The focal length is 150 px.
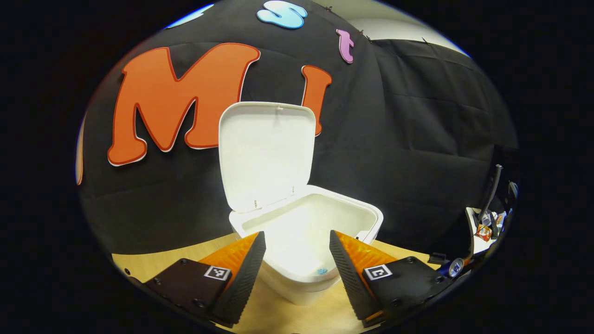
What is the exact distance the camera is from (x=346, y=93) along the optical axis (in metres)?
0.624

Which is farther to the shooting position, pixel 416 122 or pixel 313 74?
pixel 416 122

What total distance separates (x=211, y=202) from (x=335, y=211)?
1.086 ft

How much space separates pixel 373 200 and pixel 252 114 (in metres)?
0.889

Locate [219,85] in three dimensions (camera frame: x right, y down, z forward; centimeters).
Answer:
(-17.8, -22.3, 25.3)

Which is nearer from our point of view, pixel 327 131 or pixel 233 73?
pixel 233 73

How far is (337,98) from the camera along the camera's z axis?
58.6cm

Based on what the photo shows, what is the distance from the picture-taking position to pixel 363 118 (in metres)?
0.696

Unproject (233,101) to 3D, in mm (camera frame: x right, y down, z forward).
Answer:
(-152, -189, 299)

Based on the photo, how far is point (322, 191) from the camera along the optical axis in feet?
1.001

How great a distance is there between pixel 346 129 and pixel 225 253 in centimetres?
71.1

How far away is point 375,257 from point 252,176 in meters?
0.224

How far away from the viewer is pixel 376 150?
785mm

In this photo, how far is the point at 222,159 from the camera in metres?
0.202

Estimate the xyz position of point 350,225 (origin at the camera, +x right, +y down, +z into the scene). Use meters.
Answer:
(0.106, 0.123, 0.262)

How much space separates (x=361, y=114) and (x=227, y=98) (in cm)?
65.5

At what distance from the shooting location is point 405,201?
709 millimetres

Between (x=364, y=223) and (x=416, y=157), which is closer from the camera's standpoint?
(x=364, y=223)

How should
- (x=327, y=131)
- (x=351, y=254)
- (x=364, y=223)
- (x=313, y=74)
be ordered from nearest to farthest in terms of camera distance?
(x=351, y=254) → (x=364, y=223) → (x=313, y=74) → (x=327, y=131)

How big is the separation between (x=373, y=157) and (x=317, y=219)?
2.125 ft

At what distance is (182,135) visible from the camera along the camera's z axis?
0.818 feet

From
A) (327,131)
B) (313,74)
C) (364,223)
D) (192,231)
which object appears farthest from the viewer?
(327,131)

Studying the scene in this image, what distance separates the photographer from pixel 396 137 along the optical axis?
76.1 cm
